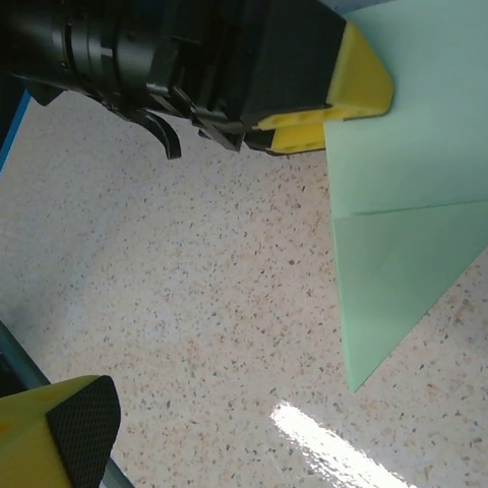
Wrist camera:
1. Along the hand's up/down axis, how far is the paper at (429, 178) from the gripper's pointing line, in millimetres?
up by 17
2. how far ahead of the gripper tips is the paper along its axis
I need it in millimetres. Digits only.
121
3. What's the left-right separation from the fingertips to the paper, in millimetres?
right by 59
